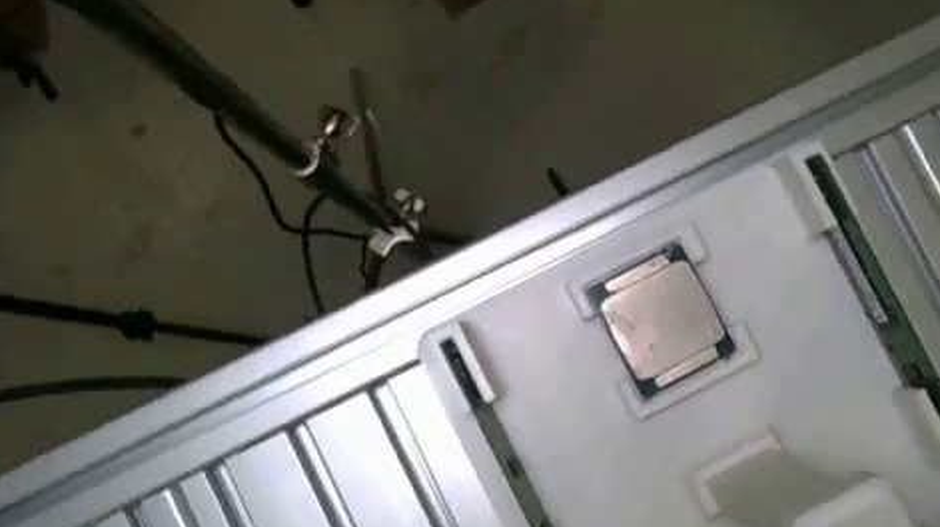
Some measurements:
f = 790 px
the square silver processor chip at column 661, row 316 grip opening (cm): 4.3
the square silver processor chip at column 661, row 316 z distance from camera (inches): 12.8
